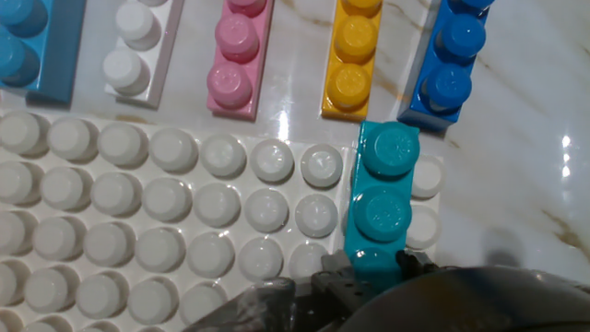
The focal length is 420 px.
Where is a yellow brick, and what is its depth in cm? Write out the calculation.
Pixel: (357, 19)
Edges: (329, 55), (373, 61)
Size in pixels = √((373 − 329)² + (61 − 55)²) = 44 px
Real size ≈ 3.0 cm
Depth = focal length × real size / size in pixels = 420 × 3.0 / 44 = 28.6 cm
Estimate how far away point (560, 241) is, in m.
0.292
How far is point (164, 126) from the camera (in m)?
0.273
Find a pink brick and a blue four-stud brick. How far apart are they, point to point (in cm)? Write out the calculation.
Pink brick: at (234, 78), depth ≈ 26.4 cm
Blue four-stud brick: at (457, 40), depth ≈ 24.6 cm
Difference in the image plane ≈ 13.5 cm
Depth difference = 26.4 − 24.6 = 1.8 cm
Total distance = √(difference in the image plane² + depth difference²) = √(13.5² + 1.8²) = 13.6 cm
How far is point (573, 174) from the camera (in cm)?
29.5
